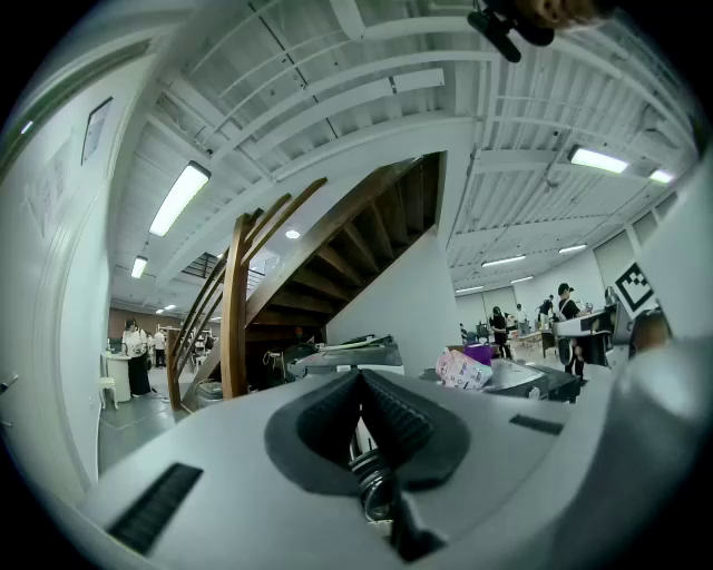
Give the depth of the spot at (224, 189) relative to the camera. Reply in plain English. Roughly 4.3 ft.
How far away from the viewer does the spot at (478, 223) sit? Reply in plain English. Looks like 7.5 ft.
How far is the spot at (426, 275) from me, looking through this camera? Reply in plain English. I'd say 6.9 ft.
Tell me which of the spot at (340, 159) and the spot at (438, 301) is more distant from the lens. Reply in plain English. The spot at (438, 301), by depth.
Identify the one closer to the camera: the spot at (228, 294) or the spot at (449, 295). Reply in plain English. The spot at (228, 294) is closer.
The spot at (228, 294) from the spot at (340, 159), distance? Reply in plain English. Somewhere around 4.5 ft.
